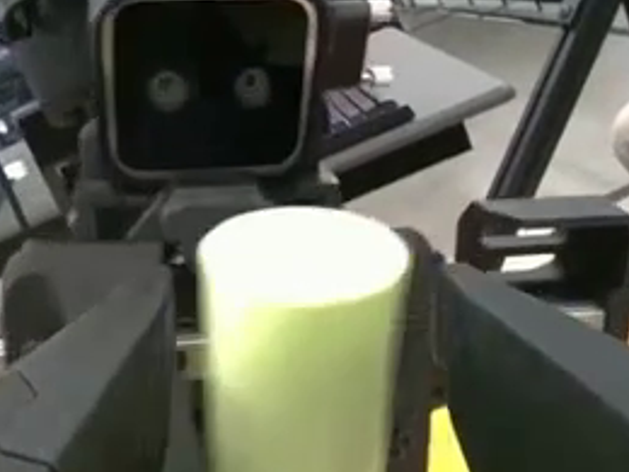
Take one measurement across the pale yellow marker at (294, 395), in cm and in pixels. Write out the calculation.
True size ≈ 1.9 cm
Edges: (206, 395), (390, 395)
Apparent size = 390 − 206 = 184 px
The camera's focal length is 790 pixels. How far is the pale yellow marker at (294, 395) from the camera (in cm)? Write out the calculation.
Distance = focal length × true size ÷ apparent size = 790 × 1.9 ÷ 184 = 8.2 cm
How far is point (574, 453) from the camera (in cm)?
7.0
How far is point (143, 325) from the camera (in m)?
0.085
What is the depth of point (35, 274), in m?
0.146
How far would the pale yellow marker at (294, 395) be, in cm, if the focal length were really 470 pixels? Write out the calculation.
Distance = focal length × true size ÷ apparent size = 470 × 1.9 ÷ 184 = 4.9 cm
